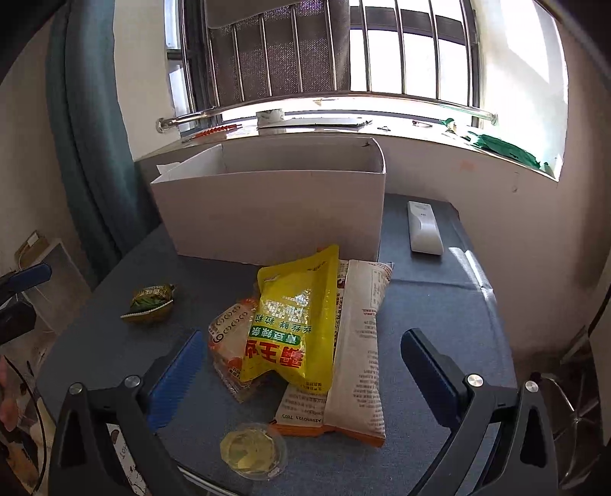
Q1. How much farther than the yellow pouch at 293,320 is the white box at 267,213 from the camera?
[A] 70 mm
[B] 98 mm
A1. A

Q2. Is it point 179,223 or point 371,414 that's farther from the camera?
[A] point 179,223
[B] point 371,414
A2. A

Q3. Is point 351,140 or is point 400,93 the farther one from the camera?
[A] point 400,93
[B] point 351,140
A3. A

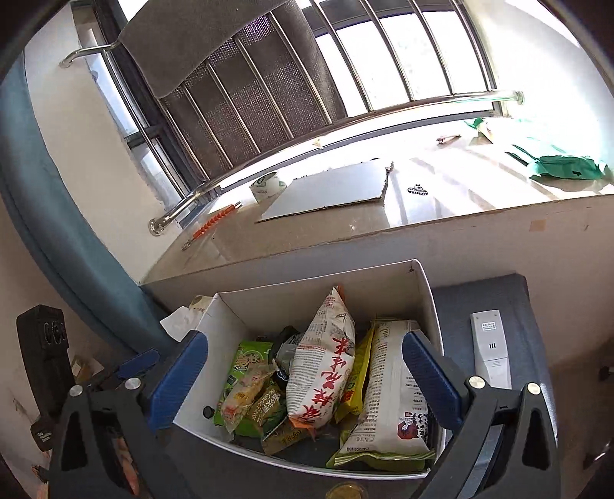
Q4. How much farther than the white remote at 491,349 is point 441,201 from the camera?
[A] 84 mm
[B] 184 mm
A4. A

Q5. Is it point 205,366 or the yellow packet at 358,380 that's farther from the camera?
[A] the yellow packet at 358,380
[B] point 205,366
A5. B

Q6. Is point 432,99 or is point 295,136 the farther one from the camera?
[A] point 295,136
[B] point 432,99
A6. A

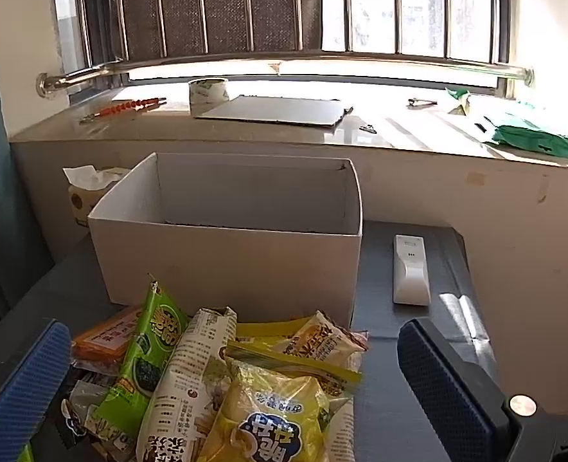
Q7. How much farther than point 58,266 is point 155,91 from the camera?
[A] 325 mm
[B] 524 mm
[C] 846 mm
A7. B

Q8. Is it point 389,145 or the white cardboard box at 230,258 that's farther from the camera?
[A] point 389,145
[B] the white cardboard box at 230,258
A8. A

Q9. Is point 385,118 or is point 466,244 the farther one from the camera?
[A] point 385,118
[B] point 466,244
A9. A

